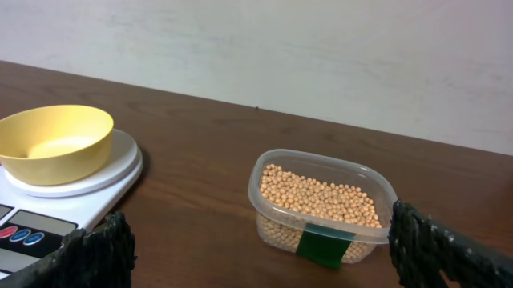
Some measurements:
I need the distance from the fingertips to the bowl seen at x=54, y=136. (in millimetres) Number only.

346

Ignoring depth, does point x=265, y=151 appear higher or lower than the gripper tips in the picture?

higher

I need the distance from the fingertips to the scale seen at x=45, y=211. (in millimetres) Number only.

277

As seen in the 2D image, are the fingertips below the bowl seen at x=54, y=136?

yes

